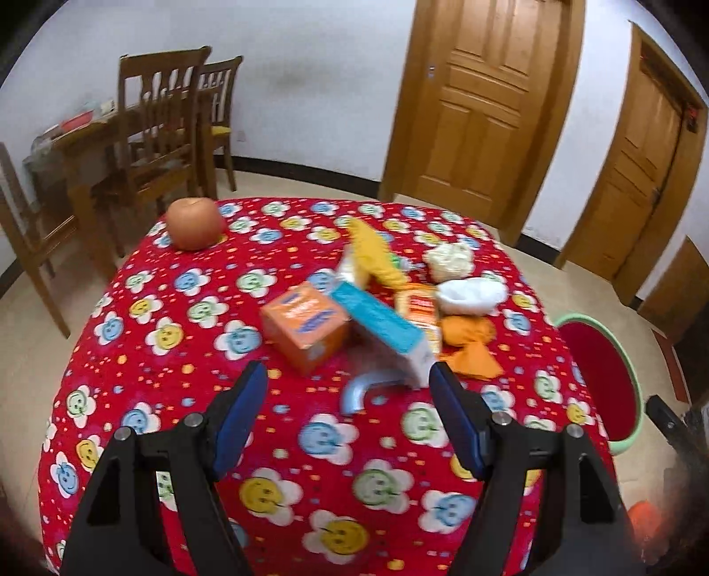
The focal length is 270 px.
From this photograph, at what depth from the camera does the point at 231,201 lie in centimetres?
38.4

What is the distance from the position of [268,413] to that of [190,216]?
235 millimetres

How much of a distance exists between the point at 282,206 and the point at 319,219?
6.8 centimetres

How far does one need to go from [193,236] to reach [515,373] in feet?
1.231

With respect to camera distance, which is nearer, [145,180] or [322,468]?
[322,468]

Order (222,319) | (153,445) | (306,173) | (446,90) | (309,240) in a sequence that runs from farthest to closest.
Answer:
(306,173) > (446,90) > (309,240) > (222,319) > (153,445)

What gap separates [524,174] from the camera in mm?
1375

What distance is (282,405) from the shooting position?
0.593ft

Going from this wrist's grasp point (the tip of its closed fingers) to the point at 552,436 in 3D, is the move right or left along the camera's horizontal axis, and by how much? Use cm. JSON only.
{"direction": "right", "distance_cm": 6.3}

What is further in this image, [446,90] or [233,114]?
[233,114]

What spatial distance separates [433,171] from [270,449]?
1881 millimetres

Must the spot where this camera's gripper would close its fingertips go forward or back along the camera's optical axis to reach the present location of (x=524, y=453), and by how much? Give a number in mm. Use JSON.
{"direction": "back", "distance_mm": 78}

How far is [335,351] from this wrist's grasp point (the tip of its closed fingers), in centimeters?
7.6

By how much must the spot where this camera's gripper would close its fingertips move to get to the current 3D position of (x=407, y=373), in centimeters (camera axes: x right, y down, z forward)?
(3.8, 2.0, 4.6)

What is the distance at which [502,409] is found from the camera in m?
0.193

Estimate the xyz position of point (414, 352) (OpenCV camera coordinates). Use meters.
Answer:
(0.036, 0.034, 0.150)

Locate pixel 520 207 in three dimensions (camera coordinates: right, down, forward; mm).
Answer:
(1061, -540, 1410)

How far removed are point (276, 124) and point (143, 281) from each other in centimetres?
177.9

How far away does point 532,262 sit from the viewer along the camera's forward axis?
59.50 inches

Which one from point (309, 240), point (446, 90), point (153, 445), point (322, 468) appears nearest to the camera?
point (153, 445)

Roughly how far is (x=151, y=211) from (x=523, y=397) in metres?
1.846

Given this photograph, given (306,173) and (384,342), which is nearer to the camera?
(384,342)

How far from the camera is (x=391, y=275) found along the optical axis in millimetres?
246

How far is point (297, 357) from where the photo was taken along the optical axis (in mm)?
185

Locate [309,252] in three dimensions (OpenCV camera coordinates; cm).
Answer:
(-4.8, -4.7, 31.2)

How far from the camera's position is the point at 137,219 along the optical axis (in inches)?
30.96

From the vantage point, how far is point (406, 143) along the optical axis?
1.560 meters
